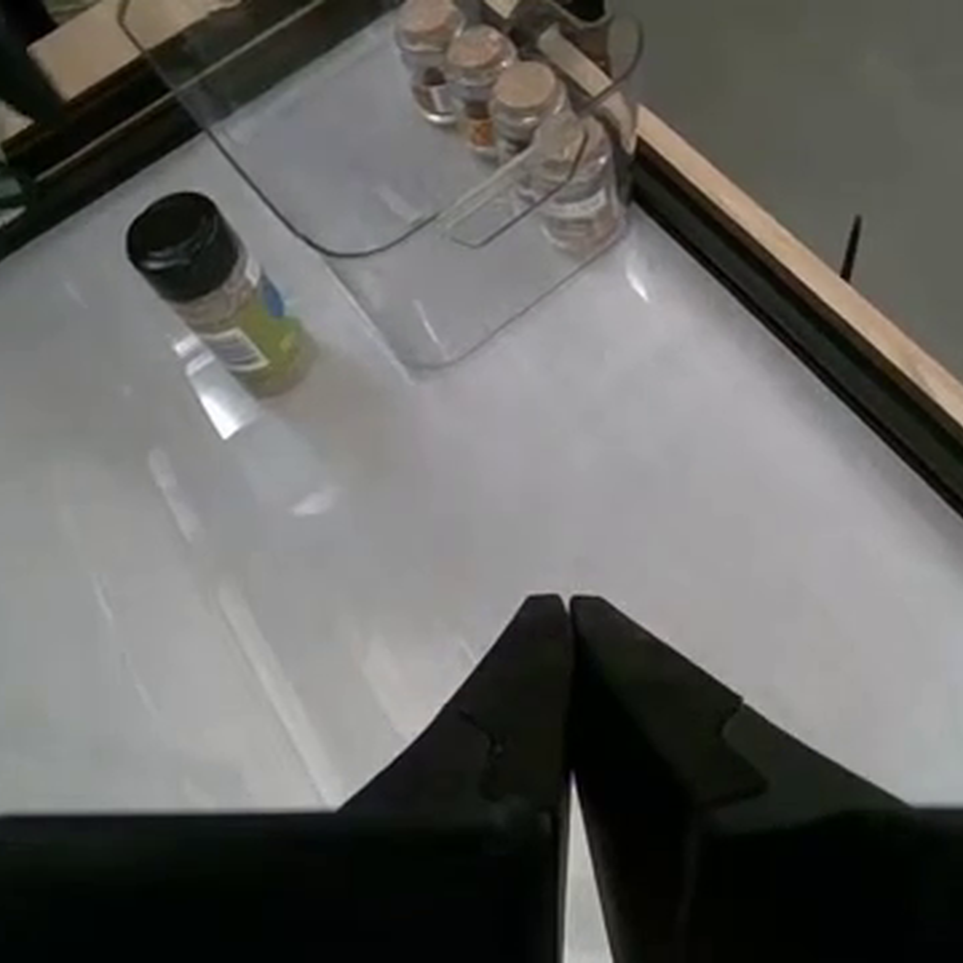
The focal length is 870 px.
What's the black-capped spice jar at 193,263's width? [cm]
Approximately 4.3 centimetres
Along its longest axis, how long is the black-capped spice jar at 193,263? [cm]
Approximately 11.1 centimetres
How far away from the viewer does the black-capped spice jar at 193,263 sit? [cm]
Approximately 36.9 centimetres
